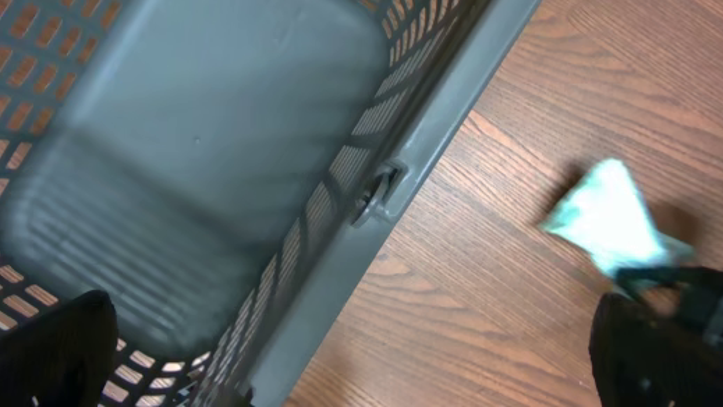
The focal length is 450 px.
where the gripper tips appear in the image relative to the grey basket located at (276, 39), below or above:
below
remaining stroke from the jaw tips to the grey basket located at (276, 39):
0.35 metres
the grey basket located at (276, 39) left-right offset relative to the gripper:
0.07 metres left
